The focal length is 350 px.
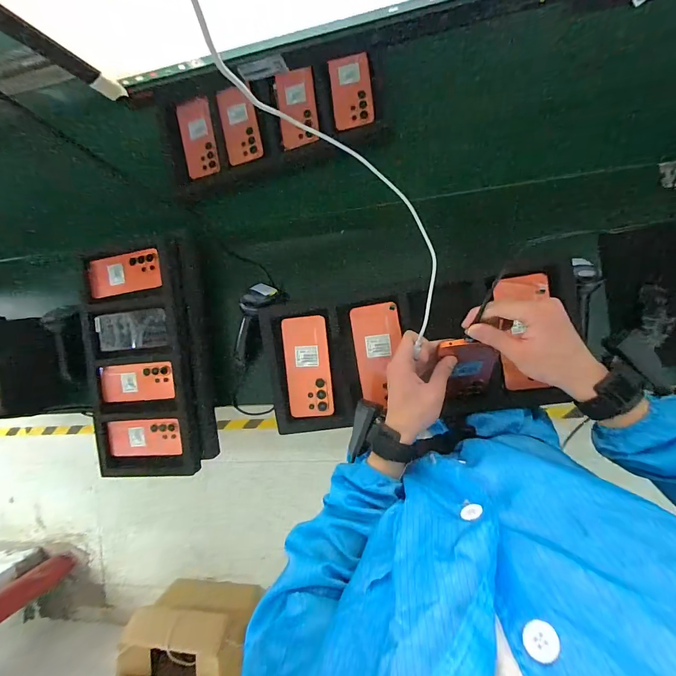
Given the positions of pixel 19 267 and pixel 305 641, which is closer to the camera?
pixel 305 641

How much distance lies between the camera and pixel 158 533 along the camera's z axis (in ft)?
5.975

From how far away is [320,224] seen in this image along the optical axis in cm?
71.8

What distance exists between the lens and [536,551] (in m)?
0.255

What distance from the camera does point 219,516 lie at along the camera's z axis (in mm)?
2001

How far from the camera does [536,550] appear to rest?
257 mm

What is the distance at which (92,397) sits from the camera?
2.645 ft

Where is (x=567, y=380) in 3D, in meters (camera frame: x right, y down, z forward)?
(0.237, 0.044, 0.361)

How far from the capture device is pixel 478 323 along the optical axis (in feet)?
1.303

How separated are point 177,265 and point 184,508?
168.2 cm

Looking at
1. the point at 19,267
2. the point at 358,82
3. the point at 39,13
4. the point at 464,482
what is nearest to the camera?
the point at 39,13

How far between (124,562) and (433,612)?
2.133m

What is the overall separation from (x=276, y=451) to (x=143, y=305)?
1637mm

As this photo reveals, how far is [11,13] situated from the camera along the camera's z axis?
21.2 centimetres

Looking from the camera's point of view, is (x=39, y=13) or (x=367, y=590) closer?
(x=39, y=13)

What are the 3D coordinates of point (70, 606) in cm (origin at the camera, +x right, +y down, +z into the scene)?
(-134.8, 135.4, 176.1)

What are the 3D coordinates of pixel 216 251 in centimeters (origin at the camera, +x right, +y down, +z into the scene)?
(-26.5, -18.8, 76.2)

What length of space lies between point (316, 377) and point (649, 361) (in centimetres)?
60.9

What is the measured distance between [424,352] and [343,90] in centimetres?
60.7

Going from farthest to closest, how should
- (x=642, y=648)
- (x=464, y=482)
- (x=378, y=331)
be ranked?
(x=378, y=331) → (x=464, y=482) → (x=642, y=648)

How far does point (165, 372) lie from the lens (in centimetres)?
76.0

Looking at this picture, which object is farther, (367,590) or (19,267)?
(19,267)

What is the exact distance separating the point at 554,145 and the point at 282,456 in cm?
205.2
